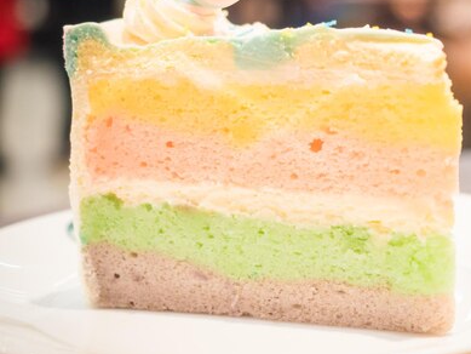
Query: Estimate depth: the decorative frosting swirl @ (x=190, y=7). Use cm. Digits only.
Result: 37.9
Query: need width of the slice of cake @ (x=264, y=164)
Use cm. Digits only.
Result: 10.3
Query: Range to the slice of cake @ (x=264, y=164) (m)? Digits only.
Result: 0.370
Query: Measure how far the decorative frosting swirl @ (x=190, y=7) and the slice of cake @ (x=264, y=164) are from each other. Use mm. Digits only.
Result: 48
